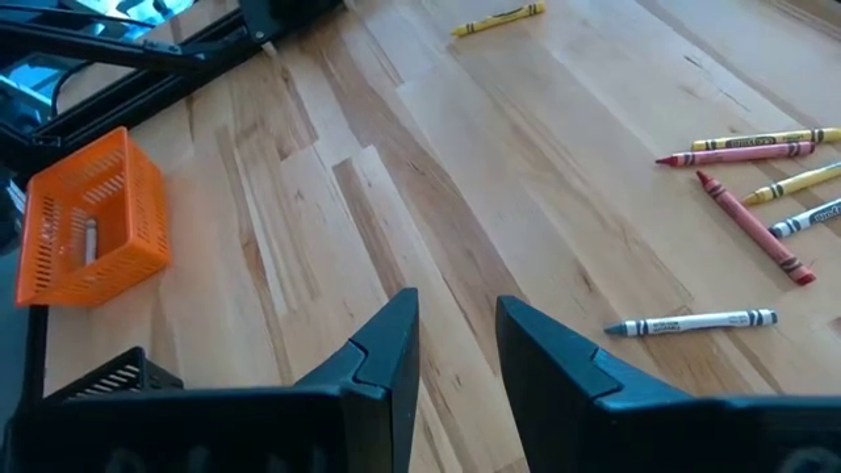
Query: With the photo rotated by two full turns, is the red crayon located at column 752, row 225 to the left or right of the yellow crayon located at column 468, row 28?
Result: Right
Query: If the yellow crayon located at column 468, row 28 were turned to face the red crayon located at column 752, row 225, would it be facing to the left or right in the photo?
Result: Right
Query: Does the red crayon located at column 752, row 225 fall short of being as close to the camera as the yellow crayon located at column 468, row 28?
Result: No
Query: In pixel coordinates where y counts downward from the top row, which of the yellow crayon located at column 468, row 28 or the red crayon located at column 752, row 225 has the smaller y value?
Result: The yellow crayon
